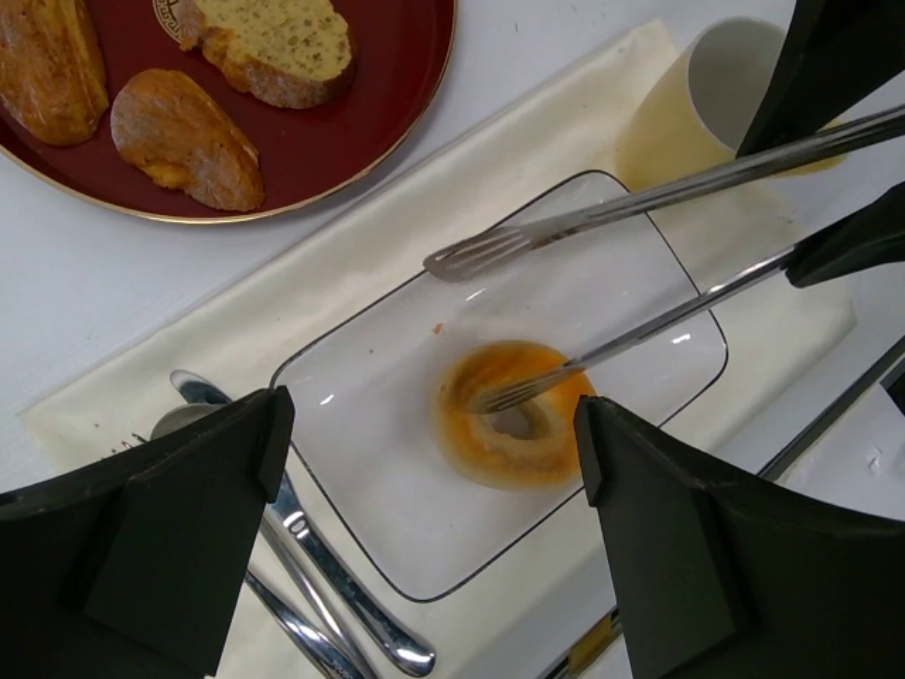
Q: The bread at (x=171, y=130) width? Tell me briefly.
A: Close to 5.6 cm.
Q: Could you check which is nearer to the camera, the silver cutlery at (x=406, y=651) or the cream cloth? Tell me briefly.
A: Pretty sure it's the silver cutlery.
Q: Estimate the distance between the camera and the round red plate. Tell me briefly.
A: I'd estimate 34.2 cm.
